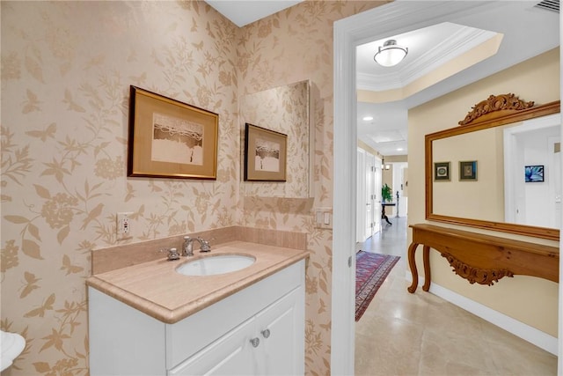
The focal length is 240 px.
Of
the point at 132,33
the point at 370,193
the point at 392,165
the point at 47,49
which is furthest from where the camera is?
the point at 392,165

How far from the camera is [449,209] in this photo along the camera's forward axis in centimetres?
272

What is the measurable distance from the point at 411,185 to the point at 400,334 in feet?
6.09

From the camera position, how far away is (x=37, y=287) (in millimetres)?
919

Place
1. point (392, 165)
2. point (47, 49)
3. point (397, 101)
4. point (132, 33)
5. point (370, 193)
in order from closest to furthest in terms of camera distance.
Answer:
1. point (47, 49)
2. point (132, 33)
3. point (397, 101)
4. point (370, 193)
5. point (392, 165)

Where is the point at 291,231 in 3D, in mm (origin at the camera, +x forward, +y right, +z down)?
(1566, 65, 276)

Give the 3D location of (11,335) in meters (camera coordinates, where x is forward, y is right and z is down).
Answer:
(0.81, -0.89, 0.49)

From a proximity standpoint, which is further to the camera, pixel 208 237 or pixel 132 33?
pixel 208 237

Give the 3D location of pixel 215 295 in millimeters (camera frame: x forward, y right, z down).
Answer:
(872, -237, 383)

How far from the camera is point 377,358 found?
6.07ft

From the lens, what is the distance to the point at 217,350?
3.02ft

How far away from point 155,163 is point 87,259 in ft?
1.70

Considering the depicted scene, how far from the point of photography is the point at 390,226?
8234mm

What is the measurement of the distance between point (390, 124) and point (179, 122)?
151 inches

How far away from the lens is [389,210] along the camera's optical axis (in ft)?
32.5

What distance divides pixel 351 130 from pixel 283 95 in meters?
0.50

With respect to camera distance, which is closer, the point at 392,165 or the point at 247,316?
the point at 247,316

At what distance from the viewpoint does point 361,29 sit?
1.34 m

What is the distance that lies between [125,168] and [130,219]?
0.25m

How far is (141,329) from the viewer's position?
846 millimetres

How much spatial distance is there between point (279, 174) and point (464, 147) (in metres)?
2.21

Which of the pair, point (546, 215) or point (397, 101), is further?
point (397, 101)

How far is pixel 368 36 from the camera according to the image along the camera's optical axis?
4.49ft
